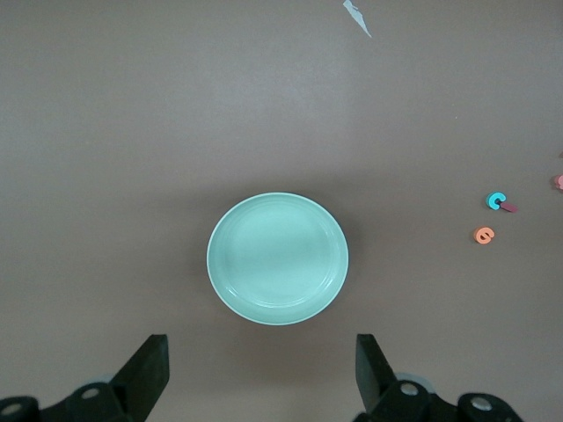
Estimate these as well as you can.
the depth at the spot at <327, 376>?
54.6 centimeters.
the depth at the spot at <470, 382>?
55.7 centimeters.
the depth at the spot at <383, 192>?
48.3 centimeters.
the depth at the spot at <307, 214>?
47.9 centimeters.
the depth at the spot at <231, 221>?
47.4 centimeters.
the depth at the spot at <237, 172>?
47.0 centimeters.
